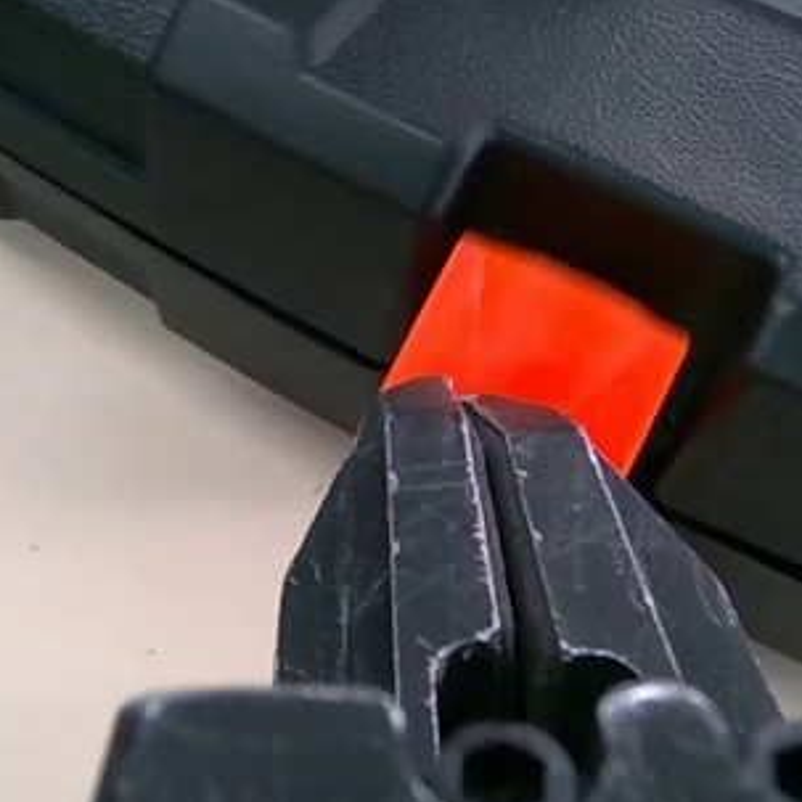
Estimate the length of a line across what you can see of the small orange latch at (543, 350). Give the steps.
Actual span: about 2.8 cm
Edge pixels: (421, 306), (665, 395)
Span in the image = sqrt((665 - 421)^2 + (395 - 306)^2) = 260 px
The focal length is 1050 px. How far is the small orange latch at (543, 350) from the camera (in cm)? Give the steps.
Distance = focal length * actual span / span in the image = 1050 * 2.8 / 260 = 11.3 cm
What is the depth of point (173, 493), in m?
0.152
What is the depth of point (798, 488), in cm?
12.0
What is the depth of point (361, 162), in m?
0.119
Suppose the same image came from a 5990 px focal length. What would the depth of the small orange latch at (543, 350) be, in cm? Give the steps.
Distance = focal length * actual span / span in the image = 5990 * 2.8 / 260 = 64.5 cm
